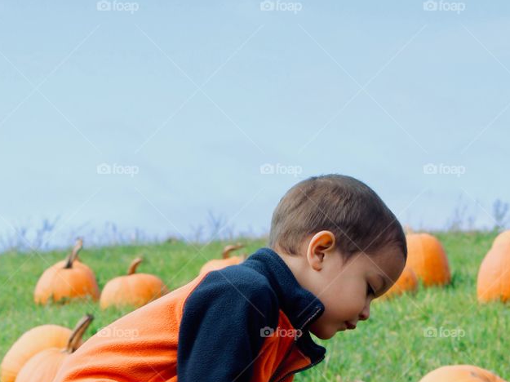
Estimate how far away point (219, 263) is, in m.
7.627
